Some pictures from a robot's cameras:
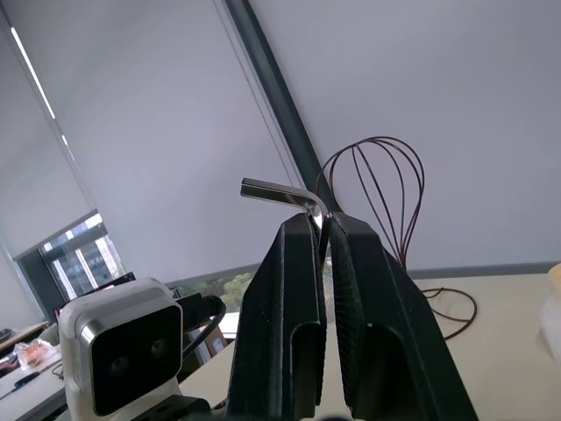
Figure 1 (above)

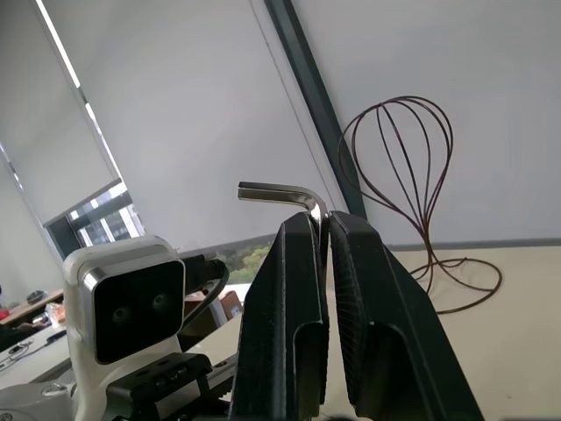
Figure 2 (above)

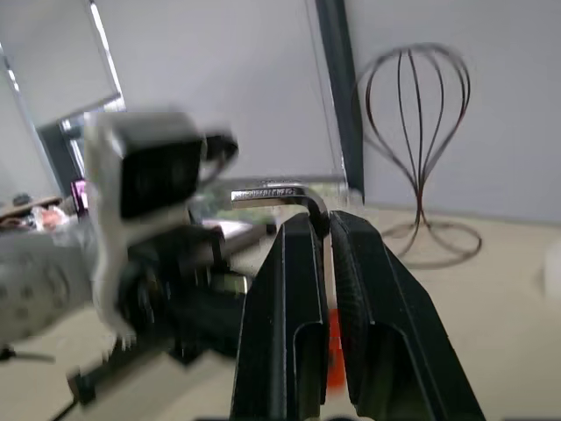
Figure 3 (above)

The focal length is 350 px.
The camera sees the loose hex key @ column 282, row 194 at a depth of 10.2 cm.
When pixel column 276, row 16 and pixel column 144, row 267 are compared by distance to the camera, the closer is pixel column 144, row 267.
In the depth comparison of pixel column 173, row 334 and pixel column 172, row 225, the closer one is pixel column 173, row 334.
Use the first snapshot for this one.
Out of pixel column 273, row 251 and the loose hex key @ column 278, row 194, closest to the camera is pixel column 273, row 251.
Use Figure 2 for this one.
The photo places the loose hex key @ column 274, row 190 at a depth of 10.8 cm.
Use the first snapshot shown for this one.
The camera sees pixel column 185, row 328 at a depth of 17.6 cm.
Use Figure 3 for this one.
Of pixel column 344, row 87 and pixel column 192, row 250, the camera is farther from pixel column 344, row 87.
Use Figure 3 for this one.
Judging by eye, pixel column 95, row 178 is 14.5 cm from the camera.
